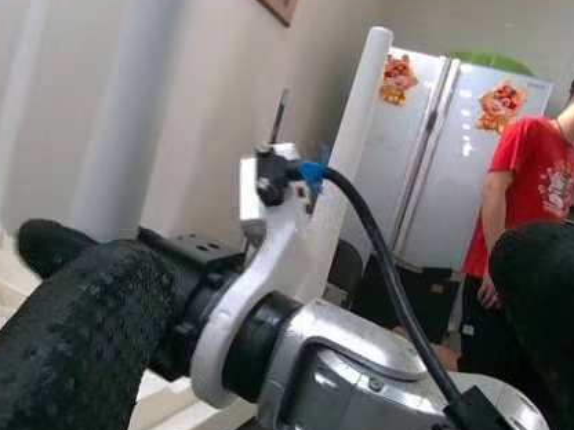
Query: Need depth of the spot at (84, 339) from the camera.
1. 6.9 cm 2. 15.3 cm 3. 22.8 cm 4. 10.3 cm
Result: 1
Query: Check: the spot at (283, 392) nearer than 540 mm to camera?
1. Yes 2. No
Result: 1
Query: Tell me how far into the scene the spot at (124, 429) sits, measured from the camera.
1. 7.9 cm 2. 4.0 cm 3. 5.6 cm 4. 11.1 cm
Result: 1
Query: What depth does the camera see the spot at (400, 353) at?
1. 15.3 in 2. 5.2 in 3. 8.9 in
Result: 3
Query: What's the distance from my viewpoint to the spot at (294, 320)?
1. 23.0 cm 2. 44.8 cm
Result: 1
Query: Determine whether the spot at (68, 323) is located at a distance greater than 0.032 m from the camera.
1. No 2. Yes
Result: 2
